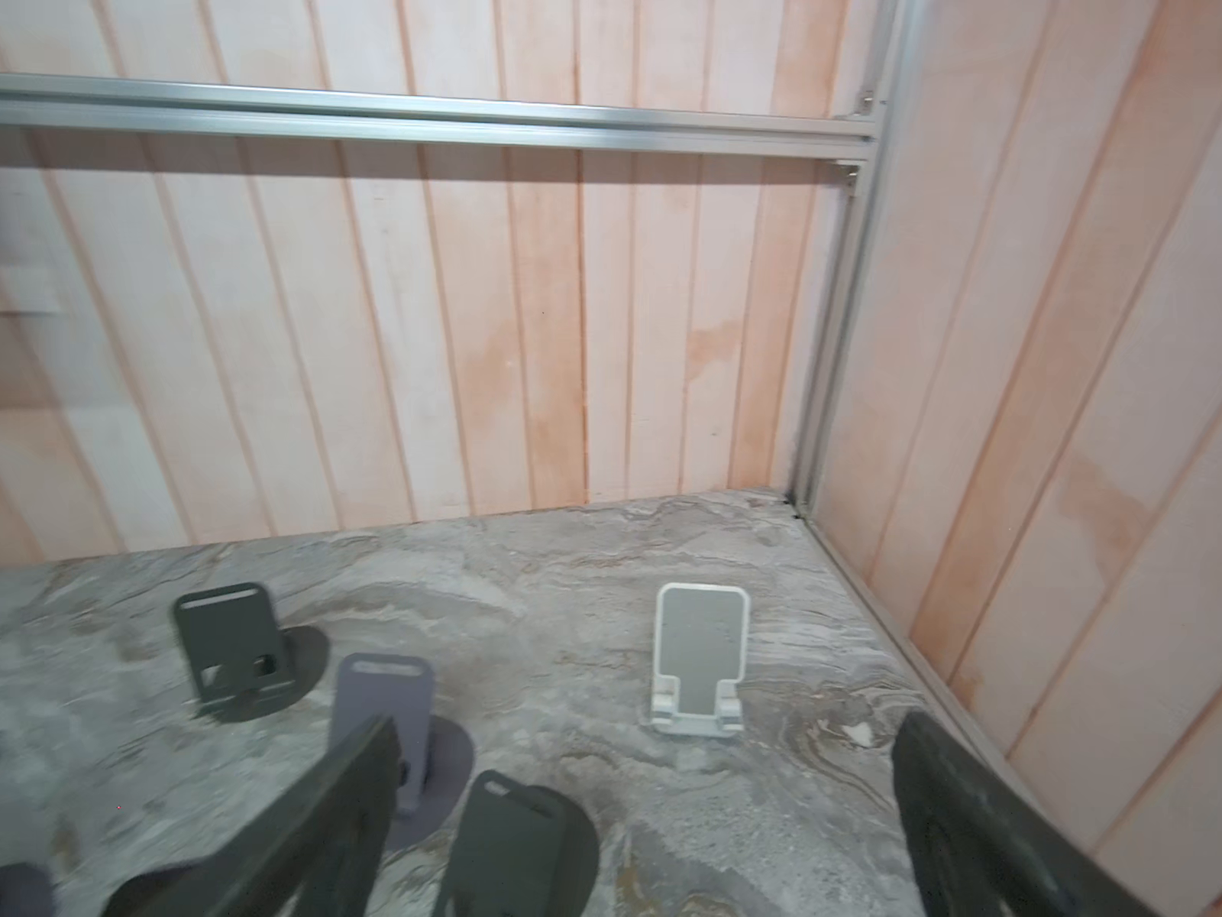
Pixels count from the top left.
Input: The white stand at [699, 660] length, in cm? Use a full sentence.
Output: Measured end to end, the white stand at [699, 660] is approximately 10.8 centimeters.
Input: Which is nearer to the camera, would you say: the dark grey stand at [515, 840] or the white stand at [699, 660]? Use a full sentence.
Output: In the depth comparison of the dark grey stand at [515, 840] and the white stand at [699, 660], the closer one is the dark grey stand.
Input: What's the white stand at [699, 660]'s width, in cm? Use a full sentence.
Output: A gripper closing on the white stand at [699, 660] needs an opening of about 6.8 centimeters.
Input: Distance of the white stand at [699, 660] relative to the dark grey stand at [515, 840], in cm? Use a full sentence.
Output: Measured in 3D, the distance from the dark grey stand at [515, 840] to the white stand at [699, 660] is 15.8 centimeters.
